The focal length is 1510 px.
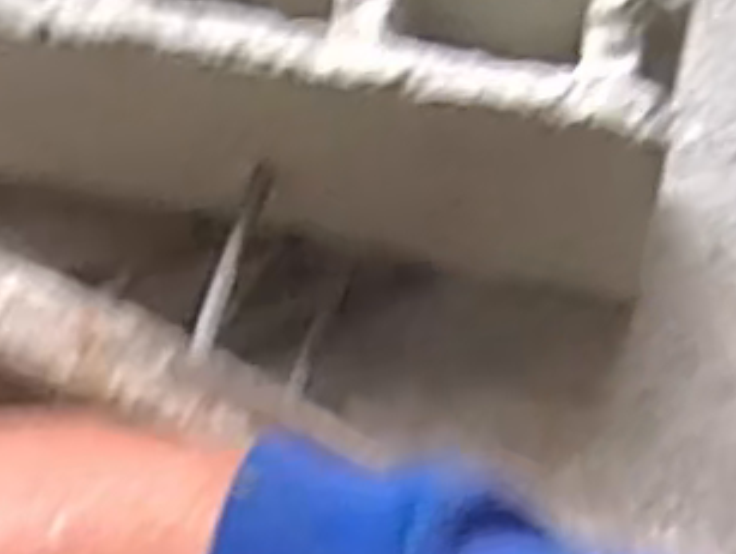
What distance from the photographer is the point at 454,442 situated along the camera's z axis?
792mm

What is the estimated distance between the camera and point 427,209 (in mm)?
789

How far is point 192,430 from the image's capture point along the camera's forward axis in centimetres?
36.4

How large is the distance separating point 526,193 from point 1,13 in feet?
0.85

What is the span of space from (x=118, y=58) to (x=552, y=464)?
31.1 cm

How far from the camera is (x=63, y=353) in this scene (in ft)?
1.16

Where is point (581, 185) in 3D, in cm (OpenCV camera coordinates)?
(10.4, -4.5, 73.5)

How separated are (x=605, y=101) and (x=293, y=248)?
244mm

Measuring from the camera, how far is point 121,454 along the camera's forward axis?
24.6 centimetres

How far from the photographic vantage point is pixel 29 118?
84.1cm

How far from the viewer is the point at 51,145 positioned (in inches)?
33.34

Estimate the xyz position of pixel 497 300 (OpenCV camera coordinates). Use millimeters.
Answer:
(71, 13, 830)

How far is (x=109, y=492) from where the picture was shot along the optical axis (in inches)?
9.34

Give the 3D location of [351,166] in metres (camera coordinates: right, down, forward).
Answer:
(-0.008, -0.058, 0.804)

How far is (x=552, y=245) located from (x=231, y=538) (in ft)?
1.77

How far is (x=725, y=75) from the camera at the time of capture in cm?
87.5
